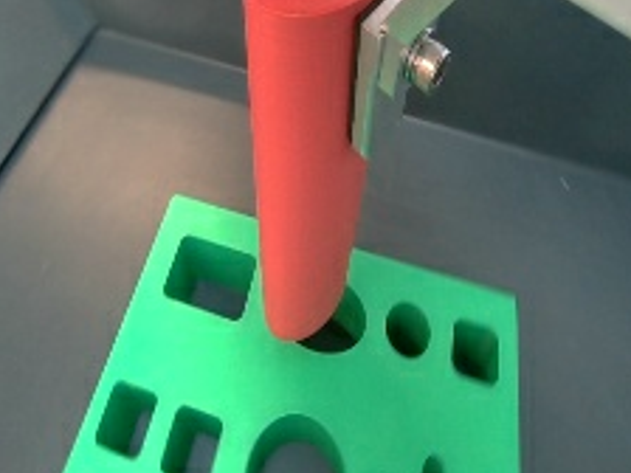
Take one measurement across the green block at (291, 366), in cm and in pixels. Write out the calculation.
Real size ~ 23.7 cm
Edge pixels: (105, 366), (516, 366)
Apparent size = 516 - 105 = 411 px
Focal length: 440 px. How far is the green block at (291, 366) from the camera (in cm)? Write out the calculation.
Distance = focal length * real size / apparent size = 440 * 23.7 / 411 = 25.4 cm
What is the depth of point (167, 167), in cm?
37.6
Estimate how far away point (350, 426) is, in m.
0.237
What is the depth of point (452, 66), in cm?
36.4
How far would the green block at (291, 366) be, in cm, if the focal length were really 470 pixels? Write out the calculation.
Distance = focal length * real size / apparent size = 470 * 23.7 / 411 = 27.1 cm
